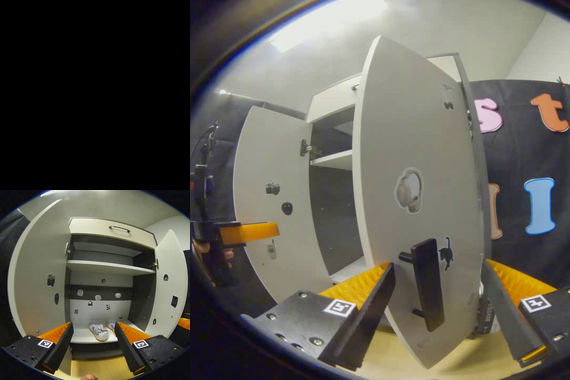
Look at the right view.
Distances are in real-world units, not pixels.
**Question:** So how far is the spot at (332, 96) from the spot at (503, 174)?
**Answer:** About 0.815 metres

**Question:** Give the depth of the spot at (370, 301) relative to the camera.
**Answer:** About 0.085 metres

**Question:** I'd like to know which is nearer the camera: the spot at (372, 306) or the spot at (503, 174).
**Answer:** The spot at (372, 306)

**Question:** what depth is the spot at (332, 96) at
**Answer:** About 0.488 metres

**Question:** whether the spot at (461, 152) is farther from the viewer than the spot at (362, 167)
Reply YES or NO.
**Answer:** YES

**Question:** Does the gap between the lens and the spot at (482, 153) exceed 0.7 metres? Reply YES or NO.
**Answer:** NO

**Question:** Compute the norm of the vector from the spot at (461, 152) to the spot at (482, 153).
**Answer:** About 0.063 metres

